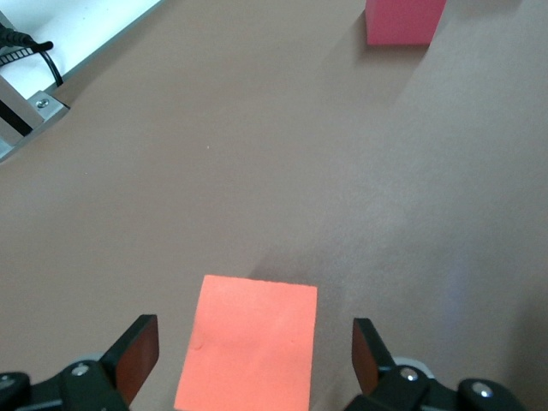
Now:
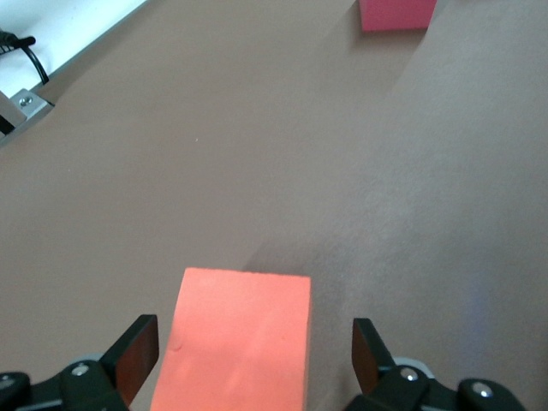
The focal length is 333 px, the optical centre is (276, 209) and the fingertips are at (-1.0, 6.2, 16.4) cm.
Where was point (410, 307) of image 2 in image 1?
[405, 312]
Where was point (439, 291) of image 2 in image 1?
[432, 298]
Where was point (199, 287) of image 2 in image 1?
[217, 293]
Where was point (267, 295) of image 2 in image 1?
[278, 302]
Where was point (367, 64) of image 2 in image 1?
[371, 78]
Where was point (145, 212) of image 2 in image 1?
[157, 217]
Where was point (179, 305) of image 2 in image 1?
[199, 309]
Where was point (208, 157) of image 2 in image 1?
[218, 164]
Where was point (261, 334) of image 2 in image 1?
[273, 337]
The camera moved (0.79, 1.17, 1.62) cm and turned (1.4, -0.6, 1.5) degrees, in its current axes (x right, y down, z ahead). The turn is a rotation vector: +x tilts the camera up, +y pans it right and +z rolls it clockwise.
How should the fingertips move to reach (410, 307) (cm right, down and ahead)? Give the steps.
In image 1: (405, 312)
Lens distortion: small
Corrected for the turn = (405, 312) rotated by (-1.4, 0.6, -1.5) degrees = (413, 318)
Parallax in y = 318 − 307 = 11 px
Pixels from centre = 318 − 209 = 109 px
Depth = (focal length × move down − pixels from centre × move ahead) / parallax = (333 × 1.17 − 109 × 1.62) / 11 = (389.61 − 176.58) / 11 = 213.03 / 11 = 19.4 cm
Right of the camera = (x − centre x) × depth / focal length = (410 − 276) × 19.4 / 333 = 7.8 cm
Down from the camera = (y − centre y) × depth / focal length = (307 − 209) × 19.4 / 333 = 5.7 cm
From the fingertips = (right, down, depth) − fingertips = (7.8, 5.7, 19.4) − (-1.0, 6.2, 16.4) = (8.8, -0.5, 3.0) cm
Between the fingers? no
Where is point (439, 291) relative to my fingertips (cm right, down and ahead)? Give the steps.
In image 1: (432, 298)
Lens distortion: small
Corrected for the turn = (432, 298) rotated by (-1.4, 0.6, -1.5) degrees = (440, 303)
Parallax in y = 303 − 291 = 12 px
Pixels from centre = 303 − 209 = 94 px
Depth = (focal length × move down − pixels from centre × move ahead) / parallax = (333 × 1.17 − 94 × 1.62) / 12 = (389.61 − 152.28) / 12 = 237.33 / 12 = 19.8 cm
Right of the camera = (x − centre x) × depth / focal length = (439 − 276) × 19.8 / 333 = 9.7 cm
Down from the camera = (y − centre y) × depth / focal length = (291 − 209) × 19.8 / 333 = 4.9 cm
From the fingertips = (right, down, depth) − fingertips = (9.7, 4.9, 19.8) − (-1.0, 6.2, 16.4) = (10.7, -1.3, 3.4) cm
Between the fingers? no
